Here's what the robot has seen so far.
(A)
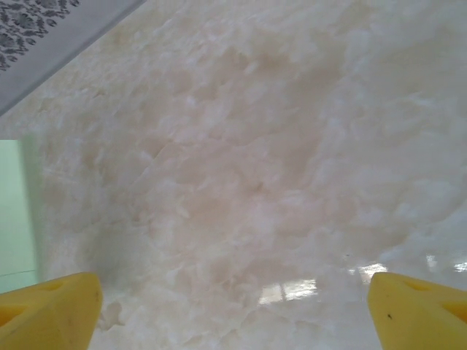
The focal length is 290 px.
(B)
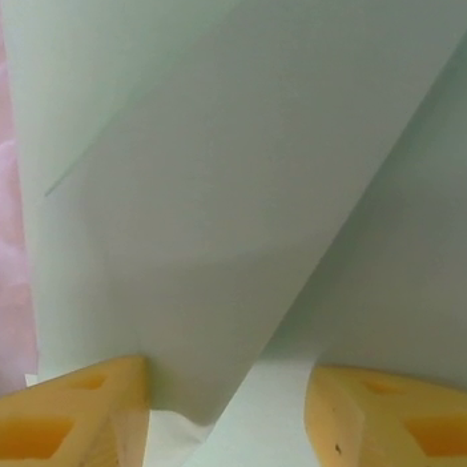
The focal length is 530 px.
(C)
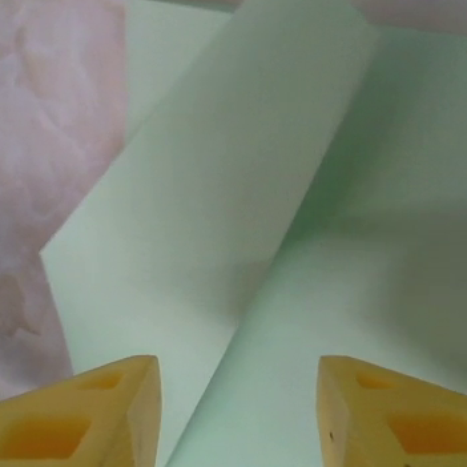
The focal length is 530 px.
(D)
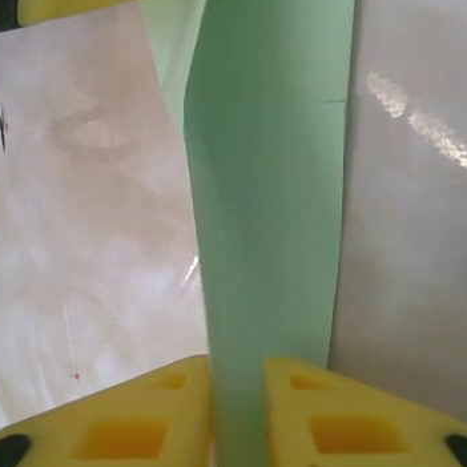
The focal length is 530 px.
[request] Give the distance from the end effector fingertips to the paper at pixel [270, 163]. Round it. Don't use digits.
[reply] Four centimetres
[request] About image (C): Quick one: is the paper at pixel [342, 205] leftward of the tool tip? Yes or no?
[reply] No
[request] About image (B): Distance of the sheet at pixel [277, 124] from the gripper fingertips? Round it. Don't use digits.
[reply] Five centimetres
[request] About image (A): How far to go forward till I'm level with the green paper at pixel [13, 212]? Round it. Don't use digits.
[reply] Ten centimetres
